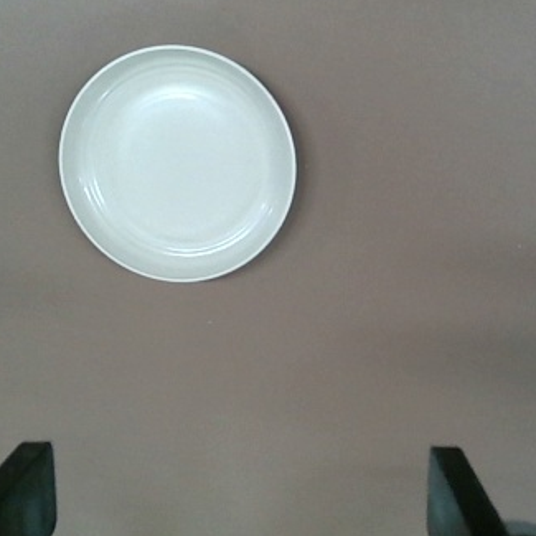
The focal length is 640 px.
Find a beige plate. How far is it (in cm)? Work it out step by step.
Position in the image: (180, 164)
Edge pixels: (58, 164), (297, 164)
Size in pixels = 297 - 58 = 239 px
Real size ≈ 20.2 cm
Depth = focal length × real size / size in pixels = 640 × 20.2 / 239 = 54.1 cm
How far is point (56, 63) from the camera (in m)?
0.540
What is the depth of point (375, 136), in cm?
54.3
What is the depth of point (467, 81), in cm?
52.9
